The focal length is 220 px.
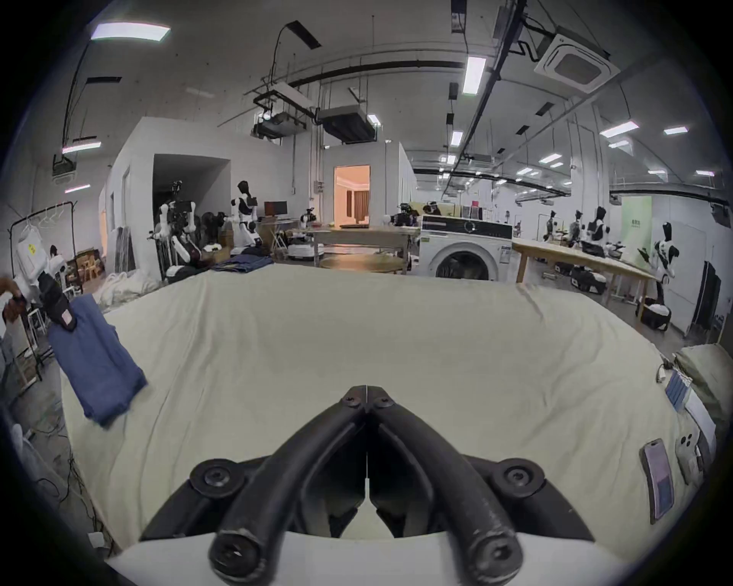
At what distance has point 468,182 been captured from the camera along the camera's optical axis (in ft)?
21.88

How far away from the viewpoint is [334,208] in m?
6.32

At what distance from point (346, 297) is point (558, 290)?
96.8 cm

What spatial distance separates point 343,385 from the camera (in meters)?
0.32

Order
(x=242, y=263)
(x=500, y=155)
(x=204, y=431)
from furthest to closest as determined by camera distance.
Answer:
(x=500, y=155) → (x=242, y=263) → (x=204, y=431)

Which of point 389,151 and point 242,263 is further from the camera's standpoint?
point 389,151

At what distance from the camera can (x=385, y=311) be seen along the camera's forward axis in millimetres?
574

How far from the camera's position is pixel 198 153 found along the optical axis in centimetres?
289.2

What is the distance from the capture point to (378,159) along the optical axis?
5532 millimetres

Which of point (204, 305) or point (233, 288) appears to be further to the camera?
point (233, 288)

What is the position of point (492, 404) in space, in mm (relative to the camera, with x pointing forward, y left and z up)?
(261, -188, -167)

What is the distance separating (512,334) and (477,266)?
0.94 metres

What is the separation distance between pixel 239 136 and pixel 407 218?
4657mm

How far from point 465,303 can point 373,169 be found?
621.7cm

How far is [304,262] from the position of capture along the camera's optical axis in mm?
3942

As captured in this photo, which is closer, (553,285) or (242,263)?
(242,263)

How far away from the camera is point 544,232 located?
16.580ft

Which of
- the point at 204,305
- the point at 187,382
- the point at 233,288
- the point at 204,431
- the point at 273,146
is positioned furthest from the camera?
the point at 273,146

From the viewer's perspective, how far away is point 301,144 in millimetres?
5166

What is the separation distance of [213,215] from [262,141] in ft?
8.16

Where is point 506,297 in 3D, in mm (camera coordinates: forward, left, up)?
(674, -499, -16)

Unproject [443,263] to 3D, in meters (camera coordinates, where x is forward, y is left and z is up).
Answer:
(1.307, -0.483, 0.188)

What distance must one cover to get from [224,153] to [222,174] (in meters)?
0.56
